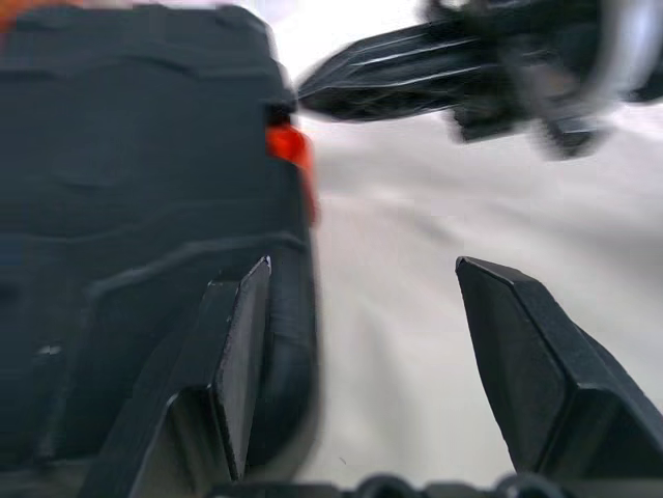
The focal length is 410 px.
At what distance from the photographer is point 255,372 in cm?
8.9

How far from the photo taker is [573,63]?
5.20 inches

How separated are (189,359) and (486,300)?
0.06 meters

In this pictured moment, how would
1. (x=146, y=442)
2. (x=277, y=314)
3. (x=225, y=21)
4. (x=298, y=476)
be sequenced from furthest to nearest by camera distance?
(x=225, y=21) > (x=298, y=476) > (x=277, y=314) > (x=146, y=442)

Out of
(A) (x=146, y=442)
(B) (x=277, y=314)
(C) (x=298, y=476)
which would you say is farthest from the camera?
(C) (x=298, y=476)

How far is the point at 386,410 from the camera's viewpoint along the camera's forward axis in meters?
0.15

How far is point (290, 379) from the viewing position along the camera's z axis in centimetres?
9.8

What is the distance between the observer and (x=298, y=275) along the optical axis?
11.8 cm

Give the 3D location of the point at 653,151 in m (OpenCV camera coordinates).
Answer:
(0.215, -0.066, 0.269)

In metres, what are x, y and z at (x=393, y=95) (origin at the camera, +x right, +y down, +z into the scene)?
(0.024, -0.061, 0.160)

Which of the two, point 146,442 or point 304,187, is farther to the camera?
point 304,187

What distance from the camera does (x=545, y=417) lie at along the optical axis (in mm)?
65

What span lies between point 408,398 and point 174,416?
11.1 cm

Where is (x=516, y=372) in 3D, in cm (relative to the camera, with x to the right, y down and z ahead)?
(3.3, 2.2, 7.3)

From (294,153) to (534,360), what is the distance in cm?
11.0

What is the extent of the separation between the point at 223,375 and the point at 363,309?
11.8cm

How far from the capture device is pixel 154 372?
0.208 ft

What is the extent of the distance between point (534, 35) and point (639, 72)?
0.04 meters

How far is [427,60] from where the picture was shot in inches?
6.01

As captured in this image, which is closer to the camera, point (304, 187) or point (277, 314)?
point (277, 314)

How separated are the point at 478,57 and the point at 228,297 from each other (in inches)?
5.07

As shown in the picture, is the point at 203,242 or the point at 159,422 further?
the point at 203,242

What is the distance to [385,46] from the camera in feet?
0.53
